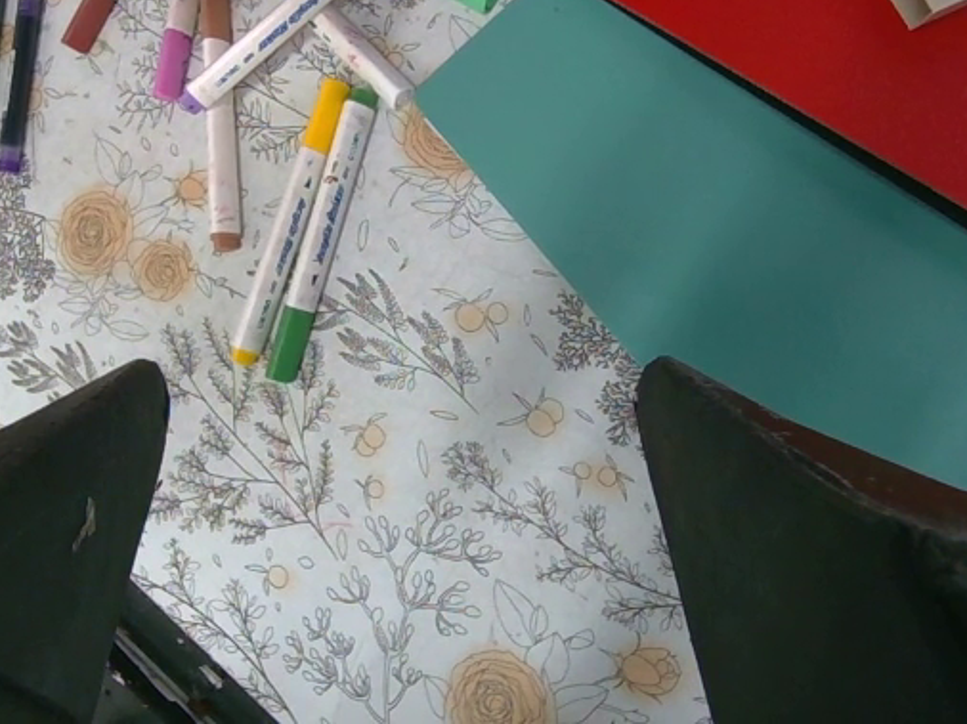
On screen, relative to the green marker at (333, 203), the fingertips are lower.
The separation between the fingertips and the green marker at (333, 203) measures 0.191 meters.
